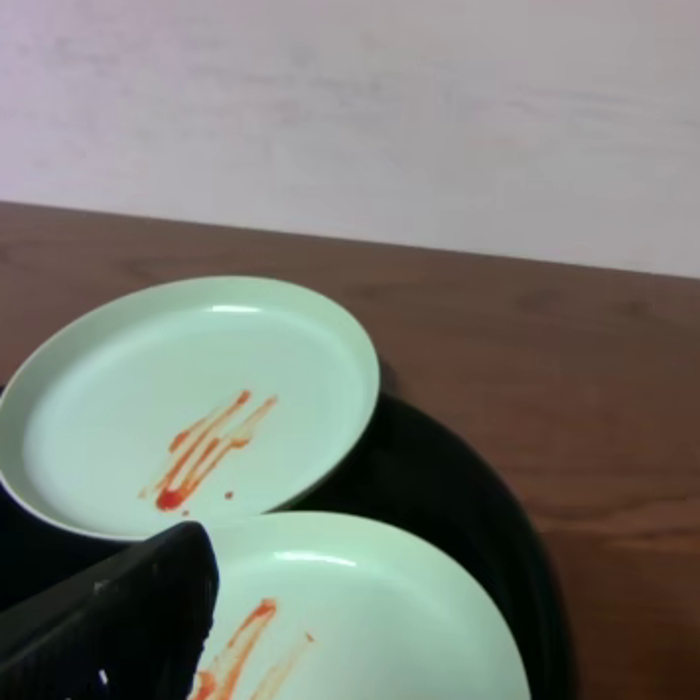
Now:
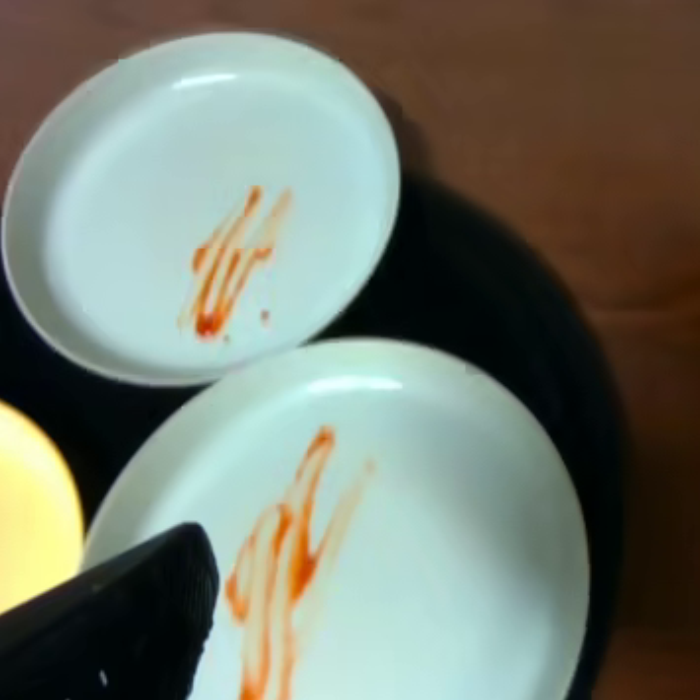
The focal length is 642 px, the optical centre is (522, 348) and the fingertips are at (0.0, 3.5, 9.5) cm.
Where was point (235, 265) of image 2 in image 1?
[211, 450]
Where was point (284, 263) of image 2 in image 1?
[257, 453]
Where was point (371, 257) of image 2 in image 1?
[341, 450]
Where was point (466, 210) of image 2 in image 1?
[430, 428]
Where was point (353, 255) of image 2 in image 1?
[324, 451]
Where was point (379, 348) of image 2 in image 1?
[342, 522]
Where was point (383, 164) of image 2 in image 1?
[364, 384]
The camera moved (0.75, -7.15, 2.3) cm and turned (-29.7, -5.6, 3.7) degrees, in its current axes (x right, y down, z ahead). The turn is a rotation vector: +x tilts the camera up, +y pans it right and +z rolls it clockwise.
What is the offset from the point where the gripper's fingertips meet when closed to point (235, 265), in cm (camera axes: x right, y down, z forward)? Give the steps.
Same point in image 1: (211, 450)
Lens distortion: small
Without the rotation = (211, 450) rotated by (29.7, 5.6, -3.7) degrees = (270, 127)
Disparity in y = 127 − 265 = -138 px
Pixels from centre = 127 − 348 = -221 px
Depth = (focal length × move down − pixels from centre × move ahead) ÷ disparity = (642 × (-7.15) − (-221) × 2.3) ÷ (-138) = (-4590.3 − (-508.3)) ÷ (-138) = -4082 ÷ (-138) = 29.6 cm
Right of the camera = (x − centre x) × depth ÷ focal length = (235 − 522) × 29.6 ÷ 642 = -13.2 cm
Down from the camera = (y − centre y) × depth ÷ focal length = (265 − 348) × 29.6 ÷ 642 = -3.8 cm
Offset = (right, down, depth) − fingertips = (-13.2, -3.8, 29.6) − (0.0, 3.5, 9.5) = (-13.2, -7.3, 20.1) cm
Between the fingers? no
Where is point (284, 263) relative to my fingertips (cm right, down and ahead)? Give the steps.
Same point in image 1: (257, 453)
Lens distortion: small
Without the rotation = (257, 453) rotated by (29.7, 5.6, -3.7) degrees = (315, 127)
Disparity in y = 127 − 263 = -136 px
Pixels from centre = 127 − 348 = -221 px
Depth = (focal length × move down − pixels from centre × move ahead) ÷ disparity = (642 × (-7.15) − (-221) × 2.3) ÷ (-136) = (-4590.3 − (-508.3)) ÷ (-136) = -4082 ÷ (-136) = 30.0 cm
Right of the camera = (x − centre x) × depth ÷ focal length = (284 − 522) × 30.0 ÷ 642 = -11.1 cm
Down from the camera = (y − centre y) × depth ÷ focal length = (263 − 348) × 30.0 ÷ 642 = -4.0 cm
Offset = (right, down, depth) − fingertips = (-11.1, -4.0, 30.0) − (0.0, 3.5, 9.5) = (-11.1, -7.5, 20.5) cm
Between the fingers? no
